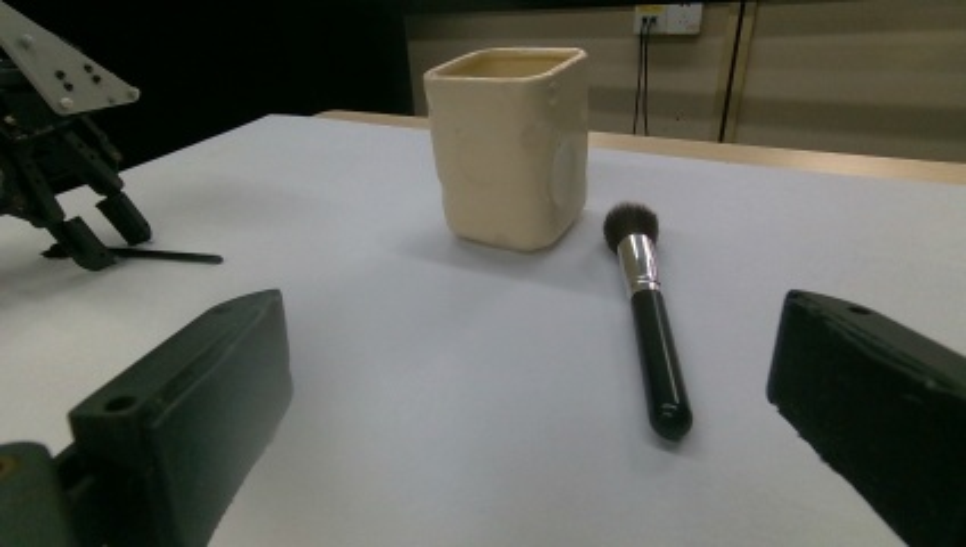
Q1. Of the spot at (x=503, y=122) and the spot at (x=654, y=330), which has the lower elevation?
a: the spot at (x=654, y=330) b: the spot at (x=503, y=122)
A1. a

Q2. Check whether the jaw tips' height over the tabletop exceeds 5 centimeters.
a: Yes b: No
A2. a

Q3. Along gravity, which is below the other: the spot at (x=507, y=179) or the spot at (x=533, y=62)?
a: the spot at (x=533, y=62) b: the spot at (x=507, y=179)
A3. b

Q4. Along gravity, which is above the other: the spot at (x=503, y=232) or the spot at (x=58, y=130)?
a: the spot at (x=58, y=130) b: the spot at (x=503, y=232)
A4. a

